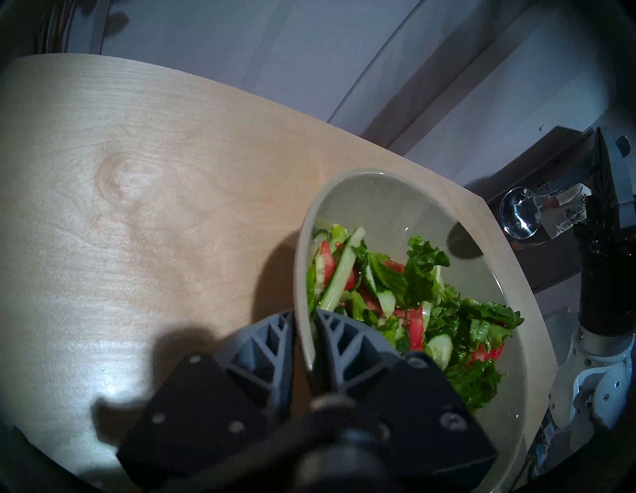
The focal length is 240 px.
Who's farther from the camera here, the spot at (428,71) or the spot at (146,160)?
The spot at (428,71) is deeper.
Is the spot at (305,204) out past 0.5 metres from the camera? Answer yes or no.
no
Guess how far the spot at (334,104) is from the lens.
1.376 metres.
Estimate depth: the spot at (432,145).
I'd estimate 1.854 metres.
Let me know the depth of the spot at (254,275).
0.187 metres.
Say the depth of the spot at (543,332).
0.542 metres.
